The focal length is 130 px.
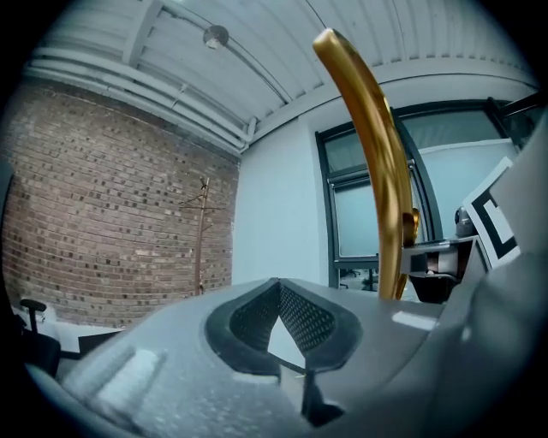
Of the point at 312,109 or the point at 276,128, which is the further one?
the point at 276,128

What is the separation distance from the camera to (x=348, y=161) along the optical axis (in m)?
1.302

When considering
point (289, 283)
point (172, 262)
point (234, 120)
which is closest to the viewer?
point (289, 283)

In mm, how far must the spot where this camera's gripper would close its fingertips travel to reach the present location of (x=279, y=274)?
1059

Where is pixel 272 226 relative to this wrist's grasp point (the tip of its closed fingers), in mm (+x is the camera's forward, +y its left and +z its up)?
(1109, 37, -41)

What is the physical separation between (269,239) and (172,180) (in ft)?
3.740

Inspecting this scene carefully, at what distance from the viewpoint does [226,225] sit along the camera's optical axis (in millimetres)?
1517

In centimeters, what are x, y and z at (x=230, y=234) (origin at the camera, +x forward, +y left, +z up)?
(154.3, 55.9, -23.0)

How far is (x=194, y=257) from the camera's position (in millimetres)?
1165

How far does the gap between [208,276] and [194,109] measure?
70.84 inches

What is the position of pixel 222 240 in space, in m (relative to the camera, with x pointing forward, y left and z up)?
(1.444, 0.632, -0.290)

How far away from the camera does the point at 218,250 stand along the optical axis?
4.562 ft

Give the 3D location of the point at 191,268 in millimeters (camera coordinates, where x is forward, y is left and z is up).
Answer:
(1114, 850, -524)

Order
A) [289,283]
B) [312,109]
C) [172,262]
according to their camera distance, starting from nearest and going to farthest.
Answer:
[289,283]
[172,262]
[312,109]

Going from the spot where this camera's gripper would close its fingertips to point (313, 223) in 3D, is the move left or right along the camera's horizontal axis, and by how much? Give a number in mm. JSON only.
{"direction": "right", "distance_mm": 288}

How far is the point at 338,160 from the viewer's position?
4.500 feet

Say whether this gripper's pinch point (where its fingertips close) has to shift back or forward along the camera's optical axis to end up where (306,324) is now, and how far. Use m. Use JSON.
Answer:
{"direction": "back", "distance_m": 0.041}

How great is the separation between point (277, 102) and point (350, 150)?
1051 millimetres

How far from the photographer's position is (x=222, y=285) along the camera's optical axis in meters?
1.334

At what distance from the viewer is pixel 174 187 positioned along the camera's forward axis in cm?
108.2

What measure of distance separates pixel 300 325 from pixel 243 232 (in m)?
1.440

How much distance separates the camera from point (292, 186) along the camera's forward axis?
3.863 feet

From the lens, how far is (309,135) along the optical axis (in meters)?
1.183

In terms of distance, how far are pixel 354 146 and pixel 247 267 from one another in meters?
1.839

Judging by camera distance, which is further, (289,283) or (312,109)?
(312,109)

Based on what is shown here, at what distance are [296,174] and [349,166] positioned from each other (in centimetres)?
66.4
